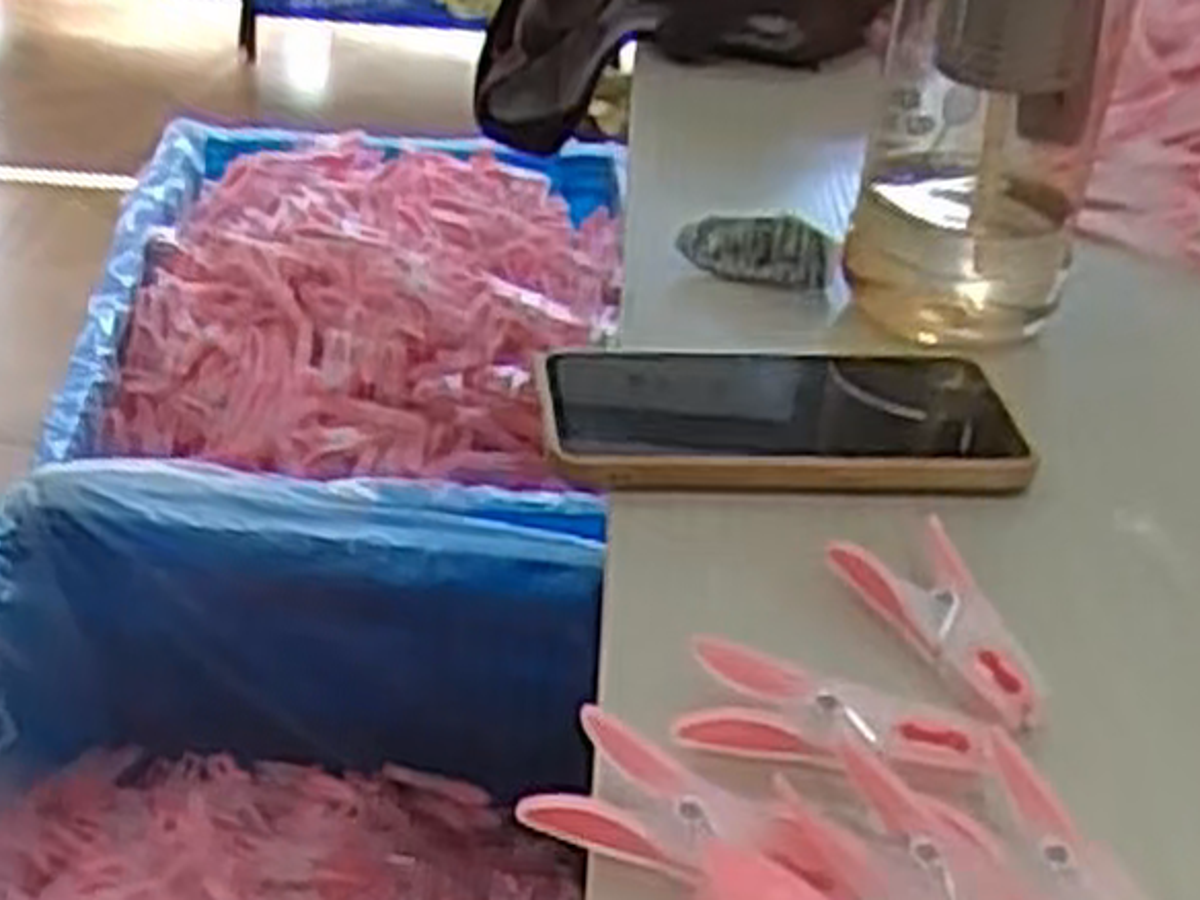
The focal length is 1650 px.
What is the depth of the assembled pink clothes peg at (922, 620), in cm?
46.3
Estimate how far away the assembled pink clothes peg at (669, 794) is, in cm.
39.0
